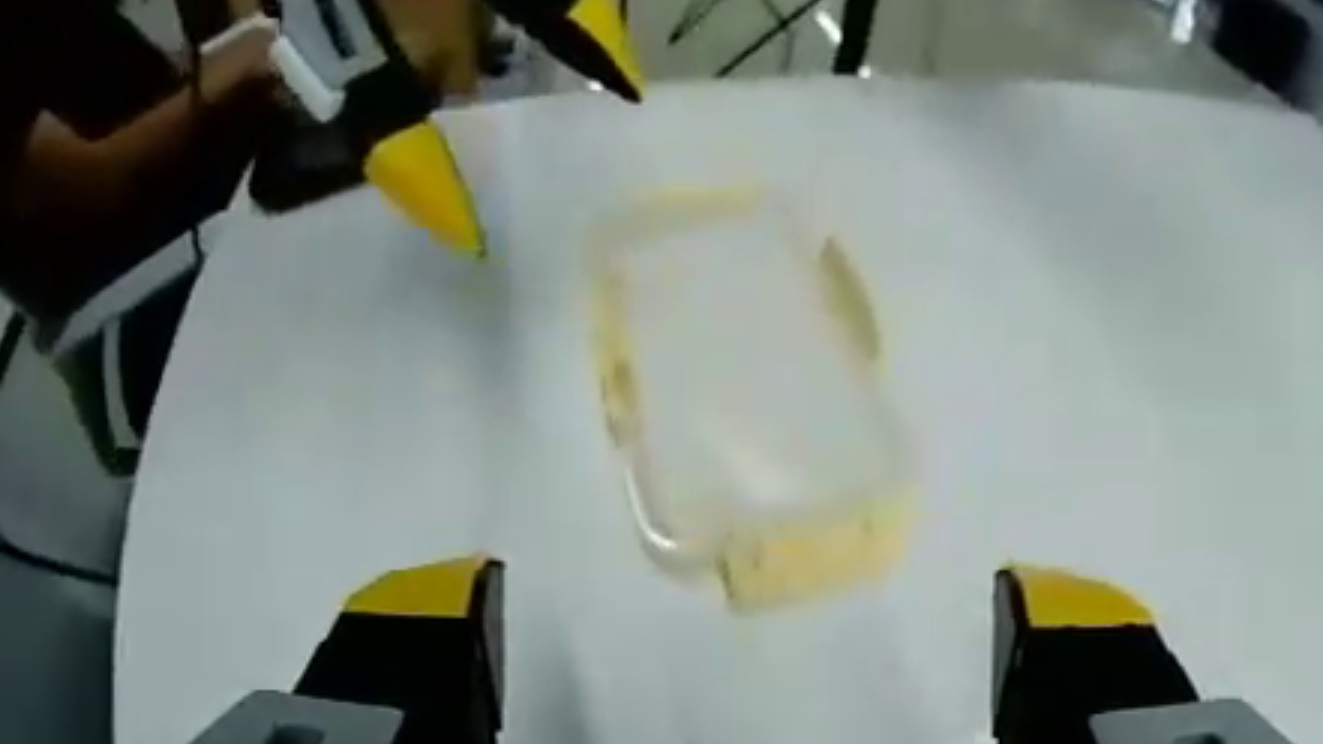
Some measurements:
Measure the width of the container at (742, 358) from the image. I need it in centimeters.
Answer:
It's about 11.6 centimeters across.
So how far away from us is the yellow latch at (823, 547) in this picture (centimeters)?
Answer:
Roughly 20.8 centimeters.
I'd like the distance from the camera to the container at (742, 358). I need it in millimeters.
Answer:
Depth: 262 millimeters.
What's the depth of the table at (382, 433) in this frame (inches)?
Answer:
Its depth is about 8.7 inches.
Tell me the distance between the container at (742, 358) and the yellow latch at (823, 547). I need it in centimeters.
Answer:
They're about 8.7 centimeters apart.
